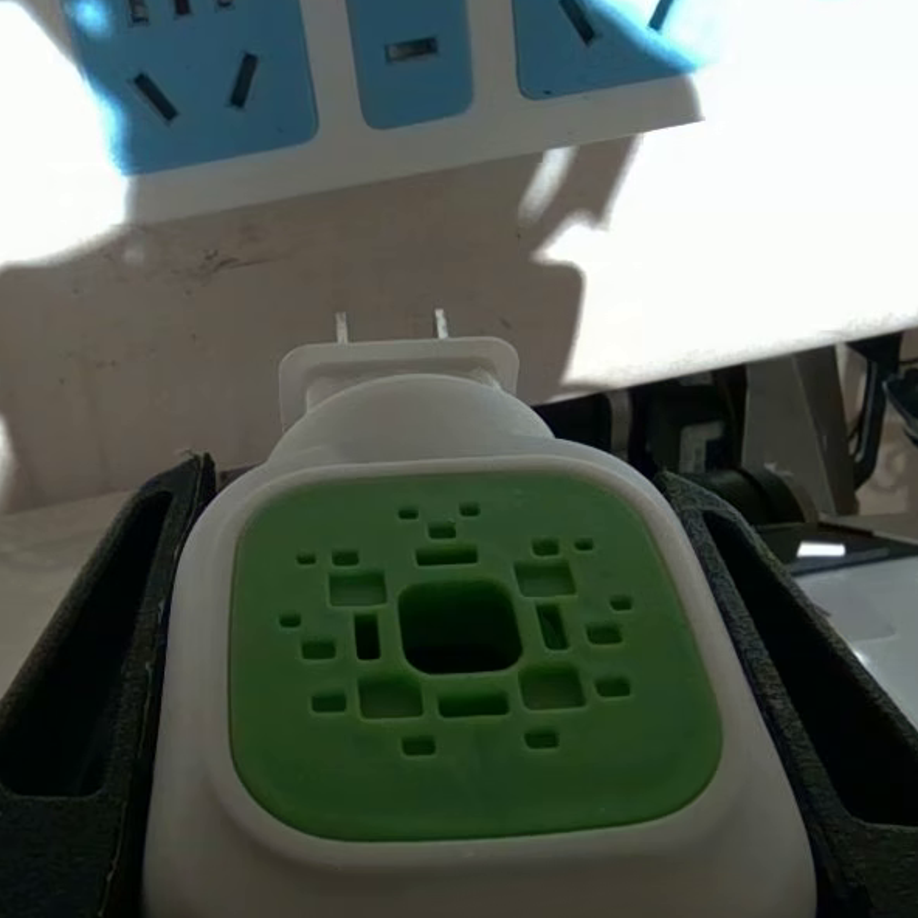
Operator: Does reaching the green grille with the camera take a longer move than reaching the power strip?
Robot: No
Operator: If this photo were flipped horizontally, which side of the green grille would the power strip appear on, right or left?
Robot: Right
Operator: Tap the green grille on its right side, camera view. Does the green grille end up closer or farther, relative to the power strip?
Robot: Closer
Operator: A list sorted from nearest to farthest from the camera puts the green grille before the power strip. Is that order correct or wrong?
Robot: Correct
